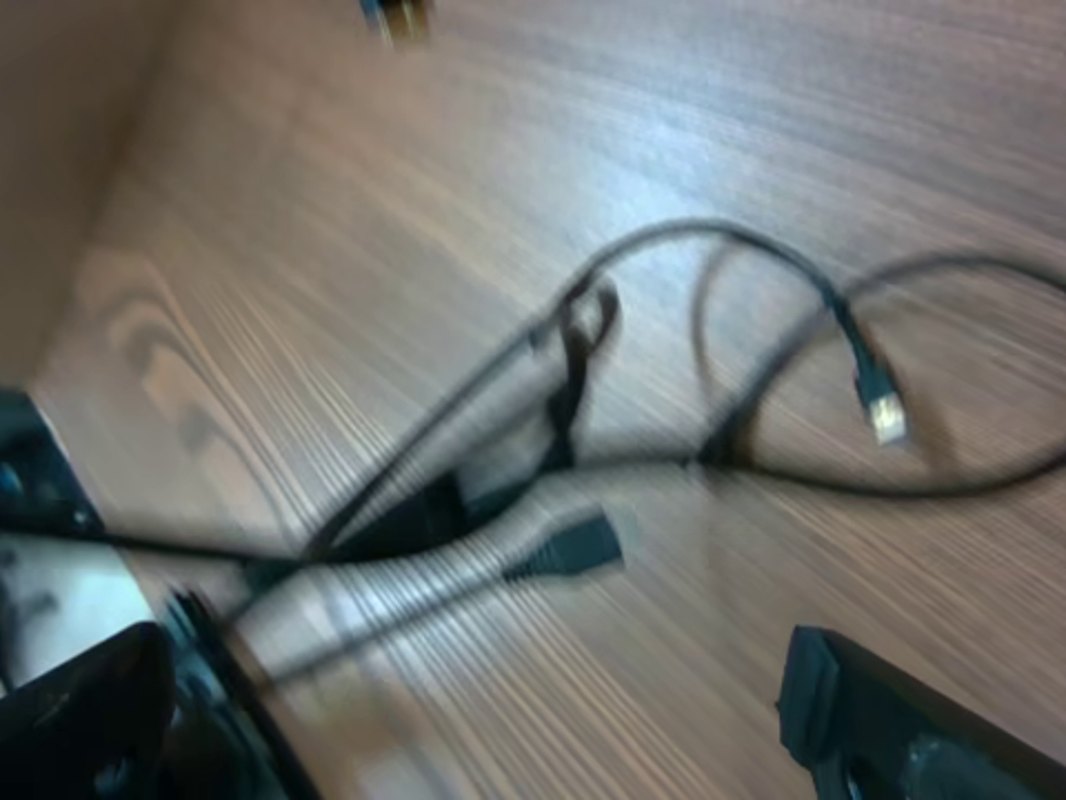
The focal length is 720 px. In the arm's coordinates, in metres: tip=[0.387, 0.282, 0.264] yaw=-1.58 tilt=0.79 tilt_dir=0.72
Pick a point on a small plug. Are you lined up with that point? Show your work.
Small plug: at (878, 390)
Spot straight below the gripper: (833, 544)
Error right in the picture ~ 0.022 m
Error up in the picture ~ 0.067 m
Picture right, in the arm's axes = (cos(yaw), sin(yaw)) = (cos(-1.58), sin(-1.58)) = (-0.009, -1.000)
Picture up, in the arm's axes = (-sin(yaw), cos(yaw)) = (1.000, -0.009)
Move = error right * picture right + error up * picture up = 0.022 * (-0.009, -1.000) + 0.067 * (1.000, -0.009) = (0.067, -0.023) m
Goal = tip + move = (0.387, 0.282) + (0.067, -0.023) = (0.454, 0.259) m
Length of the move = sqrt(0.067**2 + (-0.023)**2) = 0.071 m
Lined up (within 0.02 m)? 0.071 >= 0.02, so no
